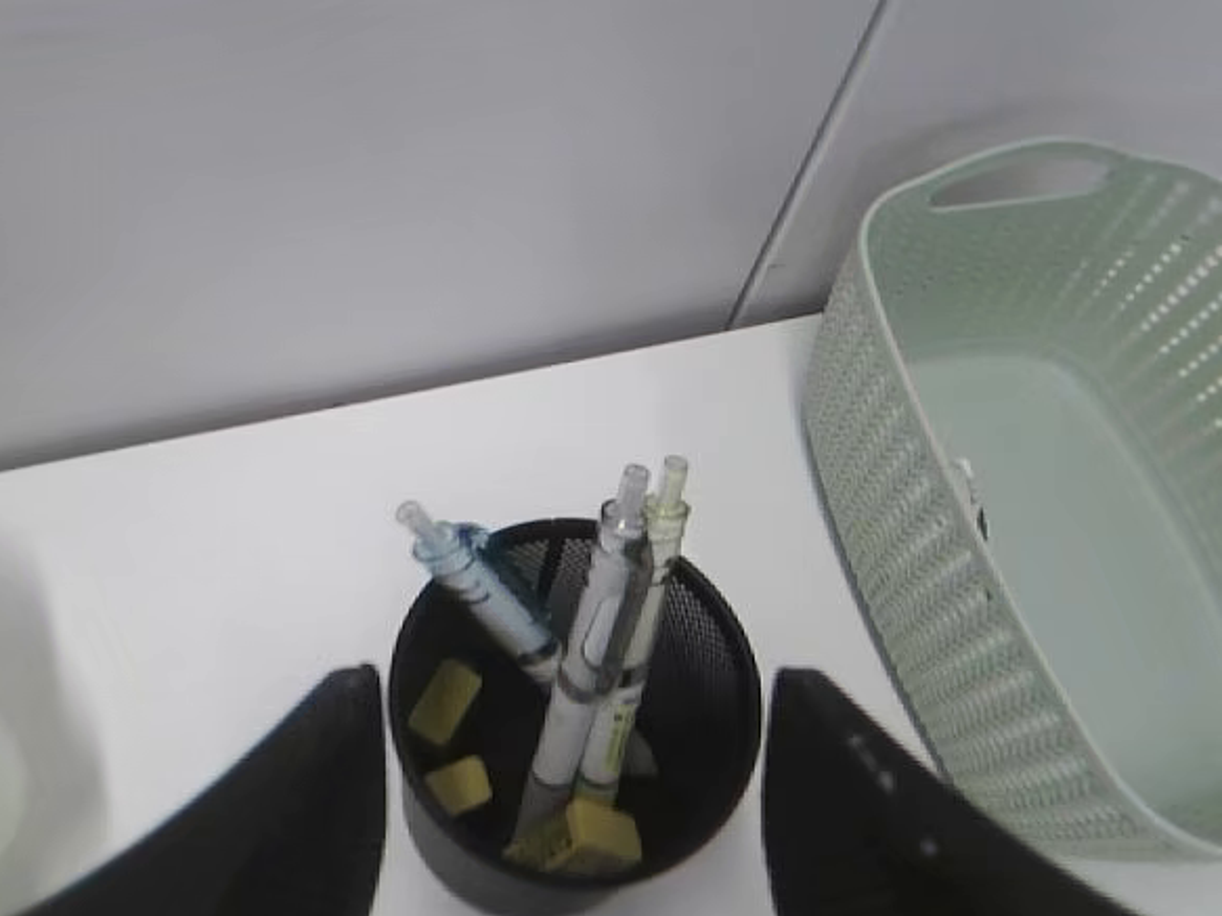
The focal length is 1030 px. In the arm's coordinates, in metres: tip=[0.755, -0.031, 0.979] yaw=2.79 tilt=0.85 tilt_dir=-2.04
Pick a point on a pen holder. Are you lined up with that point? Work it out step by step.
Pen holder: pixel (699, 722)
Spot straight below the gripper: (496, 866)
Gap right in the picture: about 0.052 m
Gap up in the picture: about 0.037 m
Picture right, in the arm's axes = (cos(yaw), sin(yaw)) = (cos(2.79), sin(2.79)) = (-0.939, 0.344)
Picture up, in the arm's axes = (-sin(yaw), cos(yaw)) = (-0.344, -0.939)
Move = gap right * picture right + gap up * picture up = 0.052 * (-0.939, 0.344) + 0.037 * (-0.344, -0.939) = (-0.062, -0.017) m
New position = tip + move = (0.755, -0.031) + (-0.062, -0.017) = (0.693, -0.048) m
Length of the move = sqrt((-0.062)^2 + (-0.017)^2) = 0.064 m
Lined up (within 0.02 m)? 0.064 >= 0.02, so no
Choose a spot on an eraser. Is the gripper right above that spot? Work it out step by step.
Eraser: pixel (447, 701)
Spot straight below the gripper: (496, 866)
Gap right in the picture: about -0.011 m
Gap up in the picture: about 0.042 m
Picture right, in the arm's axes = (cos(yaw), sin(yaw)) = (cos(2.79), sin(2.79)) = (-0.939, 0.344)
Picture up, in the arm's axes = (-sin(yaw), cos(yaw)) = (-0.344, -0.939)
Move = gap right * picture right + gap up * picture up = -0.011 * (-0.939, 0.344) + 0.042 * (-0.344, -0.939) = (-0.004, -0.043) m
New position = tip + move = (0.755, -0.031) + (-0.004, -0.043) = (0.751, -0.074) m
Length of the move = sqrt((-0.004)^2 + (-0.043)^2) = 0.043 m
Lined up (within 0.02 m)? 0.043 >= 0.02, so no
